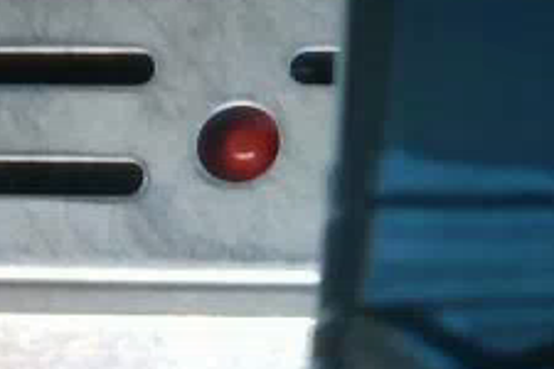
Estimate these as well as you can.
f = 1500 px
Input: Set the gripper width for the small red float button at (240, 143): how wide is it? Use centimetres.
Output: 1.1 centimeters
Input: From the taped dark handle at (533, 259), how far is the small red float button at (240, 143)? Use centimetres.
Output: 11.4 centimeters
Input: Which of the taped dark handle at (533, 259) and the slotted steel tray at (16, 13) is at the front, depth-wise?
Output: The taped dark handle
